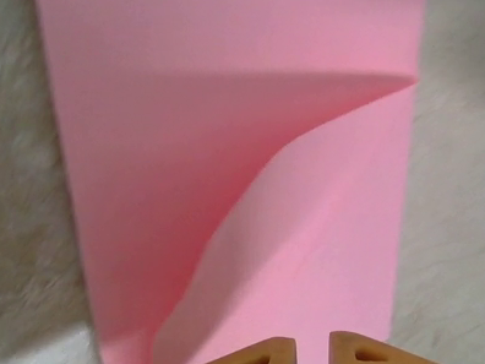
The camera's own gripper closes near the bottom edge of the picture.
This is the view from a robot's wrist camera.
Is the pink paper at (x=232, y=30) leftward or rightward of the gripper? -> left
